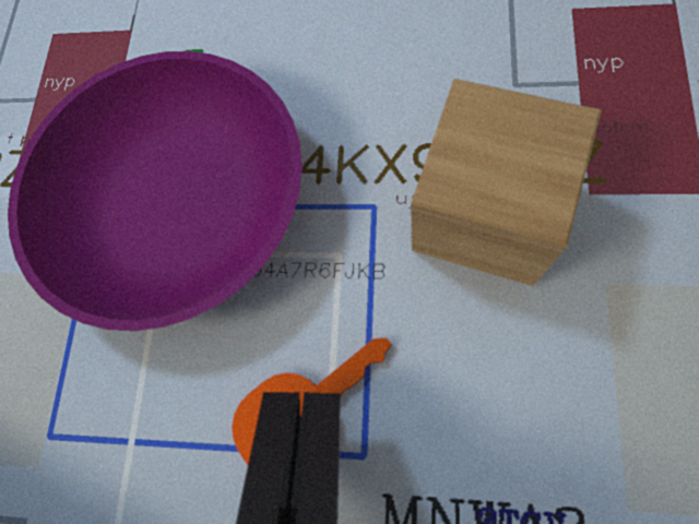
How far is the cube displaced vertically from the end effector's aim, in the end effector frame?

Up by 5.9 cm.

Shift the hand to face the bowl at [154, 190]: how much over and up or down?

Left by 5.3 cm, then up by 3.8 cm.

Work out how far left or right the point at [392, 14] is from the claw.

Right by 2.7 cm.

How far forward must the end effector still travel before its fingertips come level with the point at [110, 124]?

8.0 cm.

